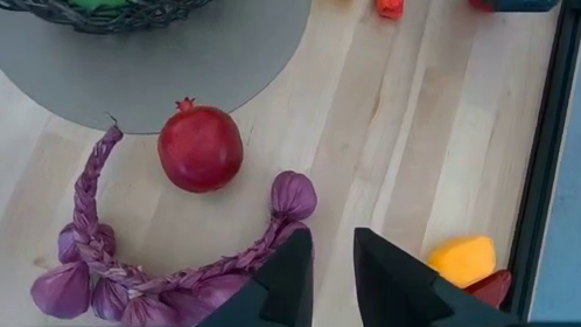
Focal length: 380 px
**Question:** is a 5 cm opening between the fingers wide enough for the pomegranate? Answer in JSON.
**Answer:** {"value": false}

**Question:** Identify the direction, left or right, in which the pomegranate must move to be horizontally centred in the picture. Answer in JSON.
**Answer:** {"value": "right"}

